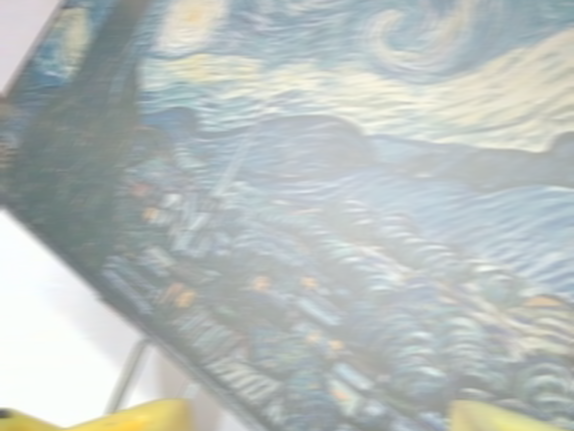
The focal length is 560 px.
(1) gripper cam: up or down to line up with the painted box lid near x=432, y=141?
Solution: up
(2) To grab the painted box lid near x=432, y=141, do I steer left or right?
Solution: right
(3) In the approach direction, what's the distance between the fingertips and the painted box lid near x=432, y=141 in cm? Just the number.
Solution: 4.7
